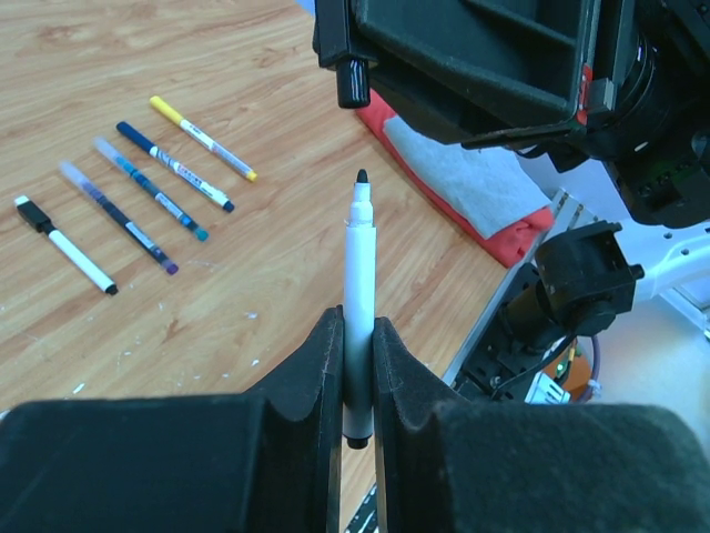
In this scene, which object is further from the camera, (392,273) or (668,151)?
(392,273)

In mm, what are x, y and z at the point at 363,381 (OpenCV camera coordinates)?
(0, 32, 125)

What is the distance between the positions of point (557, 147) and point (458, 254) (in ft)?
0.91

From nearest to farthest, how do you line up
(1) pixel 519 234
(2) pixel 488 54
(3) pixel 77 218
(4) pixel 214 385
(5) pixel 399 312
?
(2) pixel 488 54, (4) pixel 214 385, (3) pixel 77 218, (5) pixel 399 312, (1) pixel 519 234

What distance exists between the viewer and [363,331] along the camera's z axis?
0.411 ft

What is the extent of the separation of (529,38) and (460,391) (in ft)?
1.13

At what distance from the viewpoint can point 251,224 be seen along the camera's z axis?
1.416 ft

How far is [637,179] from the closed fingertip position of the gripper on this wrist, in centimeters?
19.9

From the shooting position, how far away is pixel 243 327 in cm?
37.2

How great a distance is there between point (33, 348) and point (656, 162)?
419 millimetres

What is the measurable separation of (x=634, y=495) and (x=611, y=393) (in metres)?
0.55

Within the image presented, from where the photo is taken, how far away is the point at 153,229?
1.276 ft

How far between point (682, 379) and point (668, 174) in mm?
453

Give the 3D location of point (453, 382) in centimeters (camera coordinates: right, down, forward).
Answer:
(9.0, 11.1, 42.7)

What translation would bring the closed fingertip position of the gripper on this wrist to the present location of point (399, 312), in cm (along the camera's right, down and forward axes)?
(4.0, 2.4, 29.4)

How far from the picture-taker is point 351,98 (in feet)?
0.37

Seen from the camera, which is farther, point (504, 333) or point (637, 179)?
point (504, 333)

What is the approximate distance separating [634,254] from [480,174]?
0.763 ft

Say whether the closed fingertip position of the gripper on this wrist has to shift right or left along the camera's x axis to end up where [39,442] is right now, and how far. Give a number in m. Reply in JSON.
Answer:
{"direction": "left", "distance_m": 0.023}

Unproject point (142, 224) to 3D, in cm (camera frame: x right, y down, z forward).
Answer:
(-19.8, -4.1, 38.8)

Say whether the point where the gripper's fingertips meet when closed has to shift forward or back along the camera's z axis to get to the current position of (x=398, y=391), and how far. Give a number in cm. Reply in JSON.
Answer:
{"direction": "back", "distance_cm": 6.7}

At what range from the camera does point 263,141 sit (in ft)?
1.64

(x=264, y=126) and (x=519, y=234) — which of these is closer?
(x=264, y=126)

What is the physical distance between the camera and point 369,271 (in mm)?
124

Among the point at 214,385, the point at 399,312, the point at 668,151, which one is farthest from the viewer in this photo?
the point at 399,312

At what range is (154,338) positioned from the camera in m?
0.34

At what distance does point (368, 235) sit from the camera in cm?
12.2
